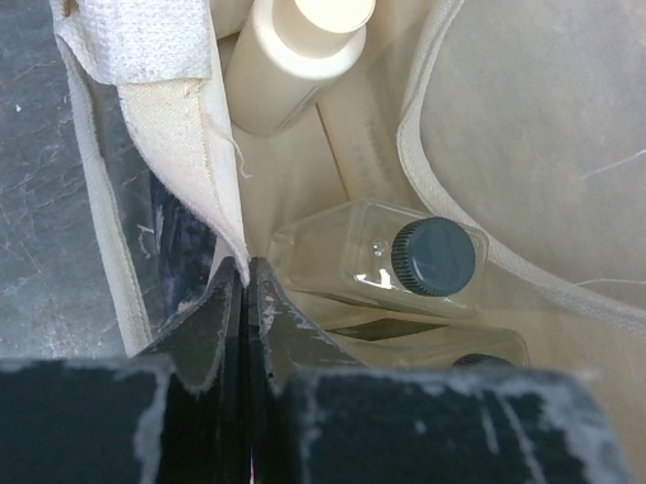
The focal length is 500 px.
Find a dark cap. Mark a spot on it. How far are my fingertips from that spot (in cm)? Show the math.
Where the fingertips would meet: pixel (245, 264), depth ≈ 14.9 cm
Dark cap: pixel (399, 265), depth ≈ 22.3 cm
Ahead = object depth − fingertip depth = 22.3 − 14.9 = 7.4 cm
Right of the fingertips ≈ 6.8 cm
Down from the fingertips ≈ 1.0 cm
Distance = √(ahead² + right² + down²) = √(7.4² + 6.8² + 1.0²) = 10.1 cm
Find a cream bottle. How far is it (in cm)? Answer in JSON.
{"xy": [297, 36], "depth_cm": 26.8}
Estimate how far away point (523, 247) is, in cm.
25.6
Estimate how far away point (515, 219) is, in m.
0.258
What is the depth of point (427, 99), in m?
0.291
